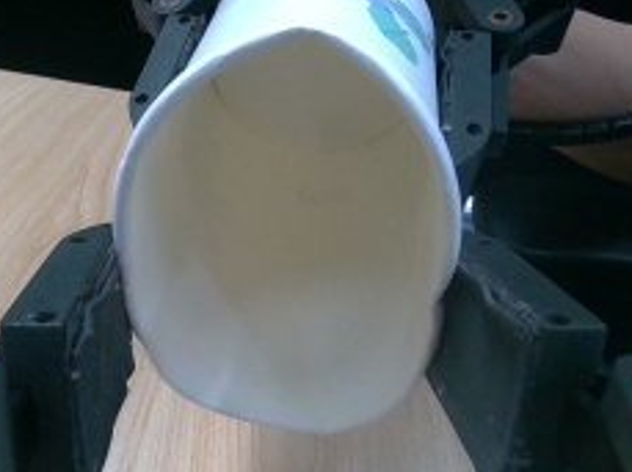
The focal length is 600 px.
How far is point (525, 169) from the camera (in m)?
0.408
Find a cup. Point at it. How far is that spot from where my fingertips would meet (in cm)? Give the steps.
Where the fingertips would meet: pixel (263, 253), depth ~ 10.8 cm
Cup: pixel (288, 202), depth ~ 13.7 cm
Ahead = object depth - fingertip depth = 13.7 - 10.8 = 2.9 cm
Right of the fingertips ~ 0.7 cm
Down from the fingertips ~ -1.3 cm
Total distance = sqrt(ahead**2 + right**2 + down**2) = sqrt(2.9**2 + 0.7**2 + (-1.3)**2) = 3.3 cm
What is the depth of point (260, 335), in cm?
11.7
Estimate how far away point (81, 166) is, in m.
0.382
